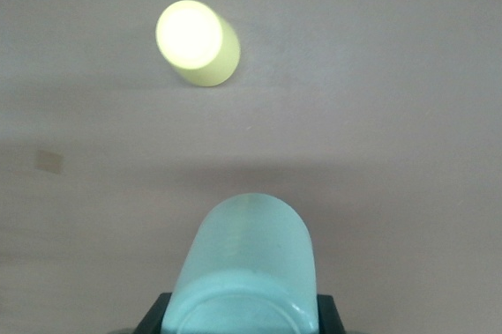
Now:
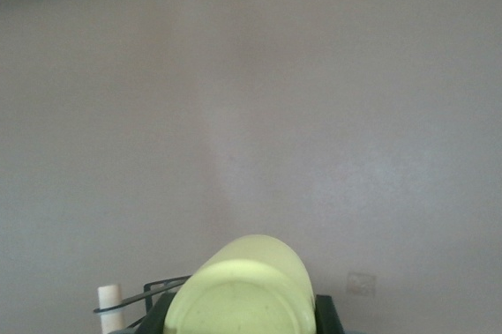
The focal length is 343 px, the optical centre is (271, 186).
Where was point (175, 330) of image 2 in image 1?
moved
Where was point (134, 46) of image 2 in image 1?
out of view
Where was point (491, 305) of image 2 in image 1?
[153, 192]
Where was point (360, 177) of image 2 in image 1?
[46, 62]
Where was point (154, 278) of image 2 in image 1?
out of view
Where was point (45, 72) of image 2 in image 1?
out of view
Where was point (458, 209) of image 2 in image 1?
[135, 107]
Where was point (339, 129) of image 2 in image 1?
[24, 5]
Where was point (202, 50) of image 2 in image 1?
out of view
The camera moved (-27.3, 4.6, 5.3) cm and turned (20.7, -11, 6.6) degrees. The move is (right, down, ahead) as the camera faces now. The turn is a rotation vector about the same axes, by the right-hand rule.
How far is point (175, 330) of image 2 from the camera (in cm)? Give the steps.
In image 1: it moved, so can't triangulate
Estimated depth ≈ 12.6 cm
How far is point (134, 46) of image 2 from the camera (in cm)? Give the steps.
In image 1: out of view, so can't triangulate
Estimated depth ≈ 44.8 cm
